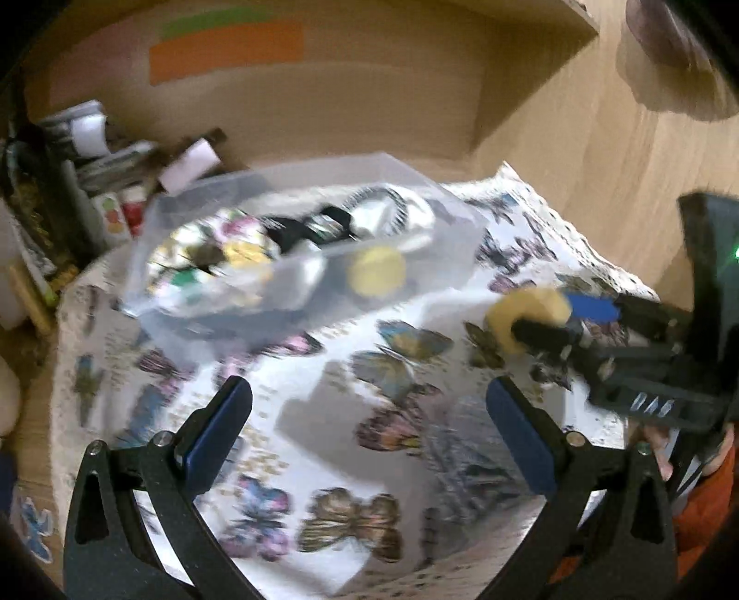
camera distance difference point <317, 84> vs point <210, 212>: 1.7 in
point <512, 251>/point <198, 245> closer to camera: Point <198, 245>
additional distance point <259, 136> beyond point <452, 287>: 2.7 in
distance from camera to point <295, 226>: 7.6 in
